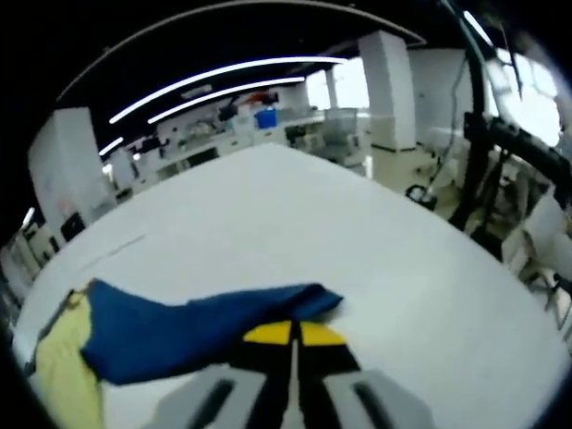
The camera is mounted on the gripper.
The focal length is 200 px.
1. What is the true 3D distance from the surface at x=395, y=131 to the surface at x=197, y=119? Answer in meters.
5.60 m
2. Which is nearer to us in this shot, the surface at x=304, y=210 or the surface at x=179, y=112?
The surface at x=304, y=210
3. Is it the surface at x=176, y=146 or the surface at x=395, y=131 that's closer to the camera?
The surface at x=395, y=131
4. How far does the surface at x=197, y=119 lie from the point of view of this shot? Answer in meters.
5.30 m
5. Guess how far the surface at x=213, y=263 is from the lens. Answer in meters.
0.21 m
